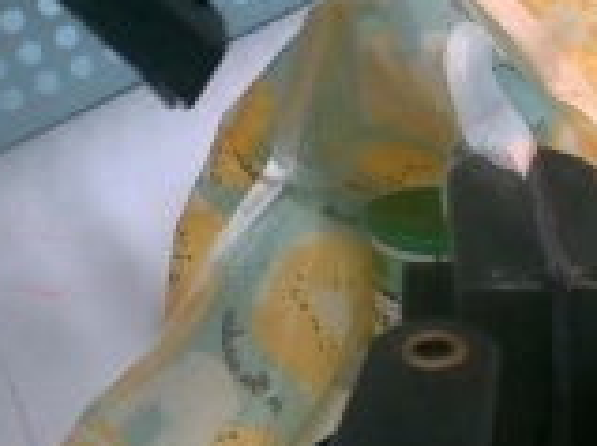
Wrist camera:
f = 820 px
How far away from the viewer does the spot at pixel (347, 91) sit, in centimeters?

18.2 centimeters

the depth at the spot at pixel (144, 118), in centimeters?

35.7 centimeters

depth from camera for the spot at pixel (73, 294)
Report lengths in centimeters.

30.2 centimeters

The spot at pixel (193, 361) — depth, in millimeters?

205 millimeters

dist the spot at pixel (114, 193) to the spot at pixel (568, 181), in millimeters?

254 millimeters

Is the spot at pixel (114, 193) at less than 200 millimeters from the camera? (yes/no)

no

